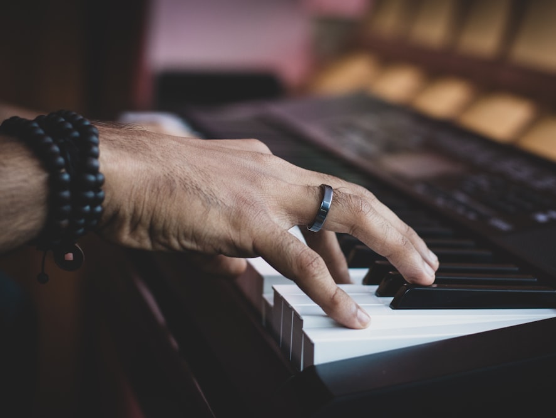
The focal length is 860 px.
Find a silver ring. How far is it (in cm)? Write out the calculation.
Location: (322, 209)
Edge pixels: (314, 231), (331, 186)
Apparent size = √((331 − 314)² + (231 − 186)²) = 48 px
Physical size ≈ 2.2 cm
Depth = focal length × physical size / apparent size = 860 × 2.2 / 48 = 39.4 cm
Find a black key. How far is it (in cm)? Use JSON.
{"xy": [473, 297], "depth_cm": 39.9}
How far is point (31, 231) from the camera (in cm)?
37.4
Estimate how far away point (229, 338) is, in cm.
40.8
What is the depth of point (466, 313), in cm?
39.5
